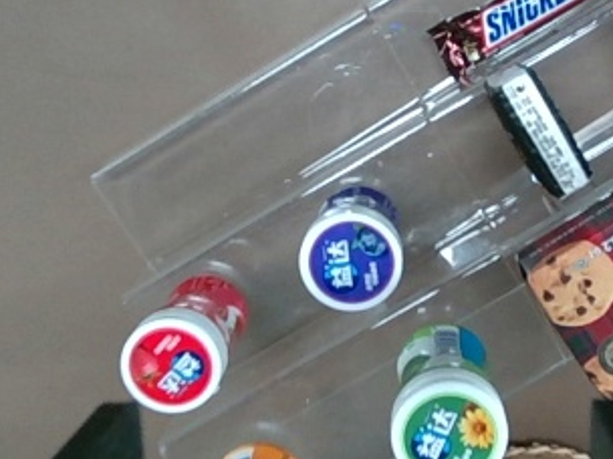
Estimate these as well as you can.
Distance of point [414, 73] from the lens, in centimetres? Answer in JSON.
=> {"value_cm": 56.0}
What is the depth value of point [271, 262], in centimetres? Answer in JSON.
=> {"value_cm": 58.8}
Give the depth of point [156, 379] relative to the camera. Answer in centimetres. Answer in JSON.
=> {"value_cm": 44.0}
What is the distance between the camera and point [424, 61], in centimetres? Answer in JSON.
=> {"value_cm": 55.6}
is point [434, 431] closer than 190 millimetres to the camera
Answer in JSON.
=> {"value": false}
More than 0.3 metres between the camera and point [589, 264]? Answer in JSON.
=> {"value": true}
